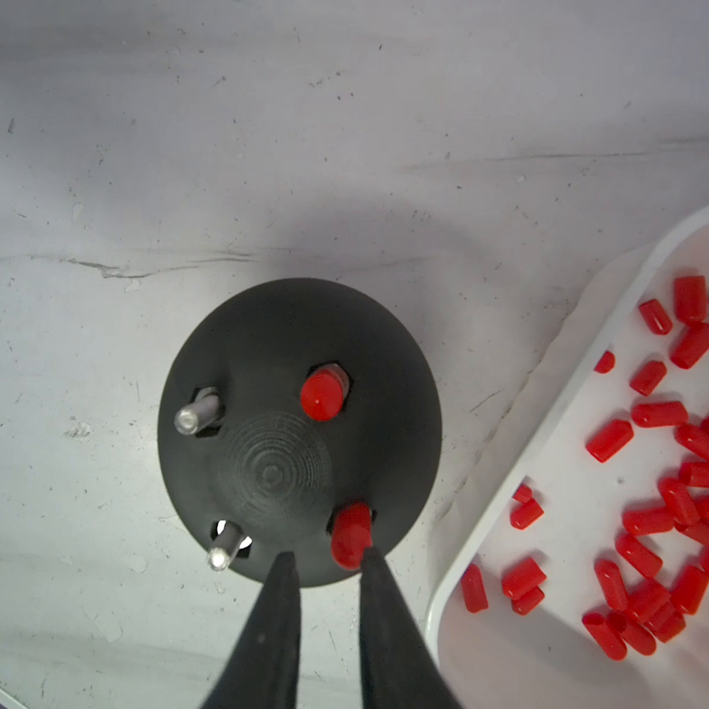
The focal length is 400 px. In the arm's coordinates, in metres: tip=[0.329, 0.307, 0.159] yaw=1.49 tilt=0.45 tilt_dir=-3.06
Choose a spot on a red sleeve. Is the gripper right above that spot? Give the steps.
Red sleeve: pixel (351, 533)
Going straight down, the gripper lands at: (330, 541)
Offset right in the picture ≈ 0.005 m
Offset up in the picture ≈ 0.002 m
Picture right, in the arm's axes = (cos(yaw), sin(yaw)) = (cos(1.49), sin(1.49)) = (0.081, 0.997)
Picture up, in the arm's axes = (-sin(yaw), cos(yaw)) = (-0.997, 0.081)
Move = offset right × picture right + offset up × picture up = 0.005 × (0.081, 0.997) + 0.002 × (-0.997, 0.081) = (-0.002, 0.005) m
New position = tip + move = (0.329, 0.307) + (-0.002, 0.005) = (0.327, 0.312) m
Distance to move = √((-0.002)² + 0.005²) = 0.005 m
Lined up (within 0.02 m)? 0.005 < 0.02, so yes
